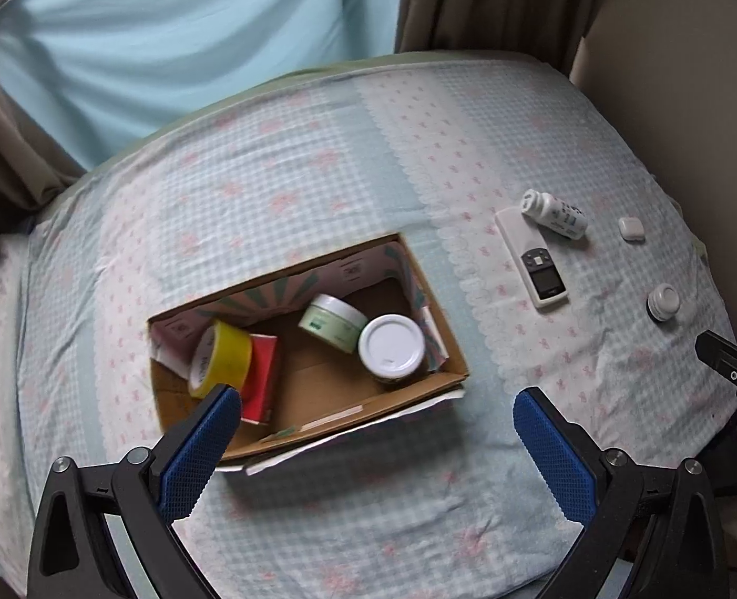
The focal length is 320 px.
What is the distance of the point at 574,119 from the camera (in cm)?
57.5

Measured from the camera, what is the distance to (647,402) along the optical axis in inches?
13.58

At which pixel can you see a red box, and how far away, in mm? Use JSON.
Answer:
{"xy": [263, 376], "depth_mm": 356}

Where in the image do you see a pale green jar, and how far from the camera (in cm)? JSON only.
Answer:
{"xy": [332, 322], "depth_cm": 35.2}

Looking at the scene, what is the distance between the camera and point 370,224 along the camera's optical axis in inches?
18.64

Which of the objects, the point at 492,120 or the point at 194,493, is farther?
the point at 492,120

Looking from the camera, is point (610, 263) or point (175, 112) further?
point (175, 112)

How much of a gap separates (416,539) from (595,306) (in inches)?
16.69

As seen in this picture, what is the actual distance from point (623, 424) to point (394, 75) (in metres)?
0.816

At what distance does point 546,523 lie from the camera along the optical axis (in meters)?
0.299

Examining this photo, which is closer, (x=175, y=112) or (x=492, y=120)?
(x=492, y=120)

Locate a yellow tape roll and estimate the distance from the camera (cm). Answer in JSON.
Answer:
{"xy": [222, 359], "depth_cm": 32.2}

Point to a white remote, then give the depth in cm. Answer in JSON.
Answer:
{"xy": [532, 263], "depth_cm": 43.1}

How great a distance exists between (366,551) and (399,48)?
1.137 m

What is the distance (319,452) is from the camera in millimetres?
362

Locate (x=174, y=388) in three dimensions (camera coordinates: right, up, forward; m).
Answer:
(-0.235, -0.105, 0.331)

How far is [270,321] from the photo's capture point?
41.2 cm

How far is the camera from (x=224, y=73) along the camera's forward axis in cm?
72.6

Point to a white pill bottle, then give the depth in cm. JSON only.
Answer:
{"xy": [555, 213], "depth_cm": 42.2}

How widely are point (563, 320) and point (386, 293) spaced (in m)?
0.264

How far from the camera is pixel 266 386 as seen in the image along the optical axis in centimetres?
35.8

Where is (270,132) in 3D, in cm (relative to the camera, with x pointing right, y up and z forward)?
(-19.6, 33.3, 56.7)

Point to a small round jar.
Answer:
(664, 301)
